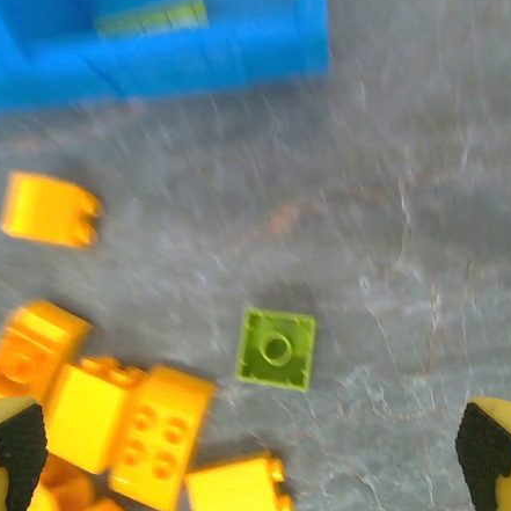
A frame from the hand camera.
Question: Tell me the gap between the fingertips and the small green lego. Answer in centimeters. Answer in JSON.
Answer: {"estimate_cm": 11.2}

